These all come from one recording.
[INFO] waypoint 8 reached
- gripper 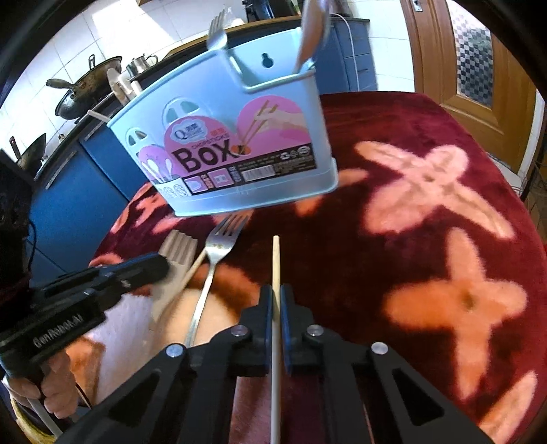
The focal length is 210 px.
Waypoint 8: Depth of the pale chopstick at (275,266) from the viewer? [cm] Approximately 13cm
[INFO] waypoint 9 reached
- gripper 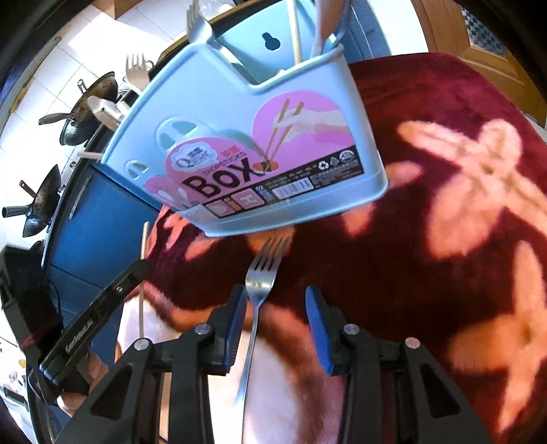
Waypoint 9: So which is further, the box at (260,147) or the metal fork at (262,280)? The metal fork
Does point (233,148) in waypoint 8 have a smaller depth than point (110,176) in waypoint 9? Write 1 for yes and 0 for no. 1
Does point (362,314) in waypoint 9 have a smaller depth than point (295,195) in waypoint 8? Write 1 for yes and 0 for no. 1
